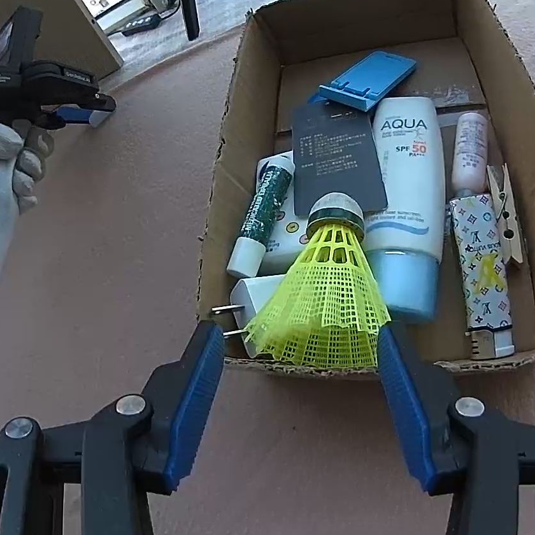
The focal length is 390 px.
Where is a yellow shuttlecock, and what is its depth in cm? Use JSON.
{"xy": [327, 289], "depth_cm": 14.8}
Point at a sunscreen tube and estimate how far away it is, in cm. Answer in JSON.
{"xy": [408, 182], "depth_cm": 19.6}
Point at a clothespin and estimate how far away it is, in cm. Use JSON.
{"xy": [506, 214], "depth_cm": 19.0}
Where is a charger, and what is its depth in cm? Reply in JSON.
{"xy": [253, 295], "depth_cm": 17.9}
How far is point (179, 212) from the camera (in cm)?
29.1
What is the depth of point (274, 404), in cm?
20.7
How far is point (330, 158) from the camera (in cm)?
22.2
